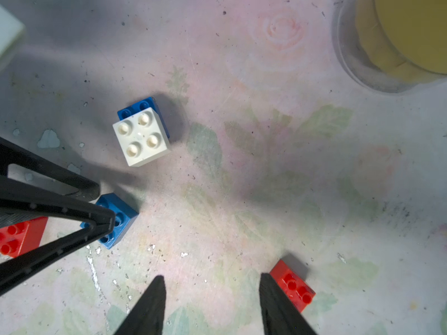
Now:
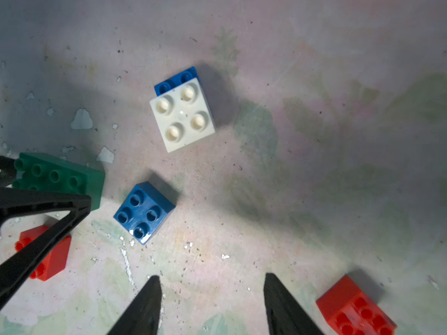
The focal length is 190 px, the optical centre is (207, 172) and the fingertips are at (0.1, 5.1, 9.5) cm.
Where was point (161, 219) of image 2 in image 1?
[125, 225]
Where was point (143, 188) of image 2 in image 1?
[109, 198]
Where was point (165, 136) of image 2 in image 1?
[126, 153]
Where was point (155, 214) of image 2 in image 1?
[120, 219]
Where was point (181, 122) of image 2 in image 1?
[139, 141]
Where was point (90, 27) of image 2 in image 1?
[58, 59]
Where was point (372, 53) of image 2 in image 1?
[285, 89]
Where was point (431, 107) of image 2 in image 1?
[327, 128]
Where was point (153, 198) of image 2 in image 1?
[118, 206]
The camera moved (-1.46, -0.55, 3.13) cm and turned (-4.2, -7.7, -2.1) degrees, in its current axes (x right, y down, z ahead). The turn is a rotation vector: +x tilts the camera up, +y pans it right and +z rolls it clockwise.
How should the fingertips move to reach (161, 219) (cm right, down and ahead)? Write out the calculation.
Match in image 1: (125, 225)
Lens distortion: small, but non-square pixels can throw off triangulation
Estimated depth ≈ 14.2 cm
Right of the camera ≈ -3.4 cm
Down from the camera ≈ 3.3 cm
From the fingertips = (right, down, depth) - fingertips = (-3.4, 3.3, 14.2) - (0.1, 5.1, 9.5) = (-3.5, -1.8, 4.7) cm
Between the fingers? no
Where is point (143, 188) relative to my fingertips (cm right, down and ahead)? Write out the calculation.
Match in image 1: (109, 198)
Lens distortion: small
With the camera's turn undone = (109, 198) rotated by (4.2, 7.7, 2.1) degrees = (139, 180)
Disparity in y = 180 - 188 = -8 px, too small to triangulate
Estimated depth ≈ 14.6 cm
Right of the camera = (x - centre x) * depth / focal length = (143 - 207) * 14.6 / 190 = -4.9 cm
Down from the camera = (y - centre y) * depth / focal length = (188 - 172) * 14.6 / 190 = 1.2 cm
From the fingertips = (right, down, depth) - fingertips = (-4.9, 1.2, 14.6) - (0.1, 5.1, 9.5) = (-5.0, -3.9, 5.1) cm
Between the fingers? no
